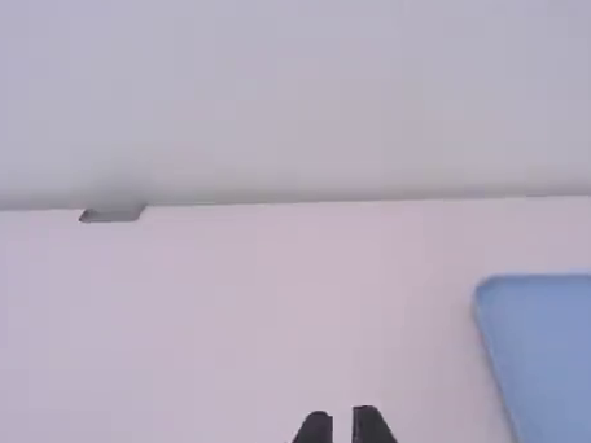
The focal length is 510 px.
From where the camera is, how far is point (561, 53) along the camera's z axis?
1.647ft

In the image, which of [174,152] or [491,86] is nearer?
[491,86]

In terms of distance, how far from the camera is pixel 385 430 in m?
0.077

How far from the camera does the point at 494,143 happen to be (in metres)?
0.556

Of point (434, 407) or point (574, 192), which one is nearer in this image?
point (434, 407)

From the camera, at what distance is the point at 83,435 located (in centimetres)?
33.6

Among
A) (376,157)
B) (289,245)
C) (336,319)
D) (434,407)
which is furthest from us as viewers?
(376,157)

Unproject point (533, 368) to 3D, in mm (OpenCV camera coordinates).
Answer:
(172, 106, 348)

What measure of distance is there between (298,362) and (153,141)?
0.322 m

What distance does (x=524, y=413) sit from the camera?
0.316m

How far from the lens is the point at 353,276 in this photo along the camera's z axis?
45.8 cm

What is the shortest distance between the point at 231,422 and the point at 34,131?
41.5 cm

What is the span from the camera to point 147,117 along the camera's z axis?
566 millimetres

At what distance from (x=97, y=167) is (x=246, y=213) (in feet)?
0.592

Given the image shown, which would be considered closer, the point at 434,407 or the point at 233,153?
the point at 434,407

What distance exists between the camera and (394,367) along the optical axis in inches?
14.33

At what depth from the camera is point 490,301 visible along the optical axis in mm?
411

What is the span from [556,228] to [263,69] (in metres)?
0.342

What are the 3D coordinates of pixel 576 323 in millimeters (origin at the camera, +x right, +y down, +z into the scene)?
(224, 81, 383)

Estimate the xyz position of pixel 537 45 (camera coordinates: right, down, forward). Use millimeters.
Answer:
(243, -177, 500)

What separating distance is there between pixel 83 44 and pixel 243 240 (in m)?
0.249

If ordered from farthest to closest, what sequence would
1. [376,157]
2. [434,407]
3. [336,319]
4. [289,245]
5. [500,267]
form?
1. [376,157]
2. [289,245]
3. [500,267]
4. [336,319]
5. [434,407]

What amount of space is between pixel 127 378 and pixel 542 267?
365 millimetres
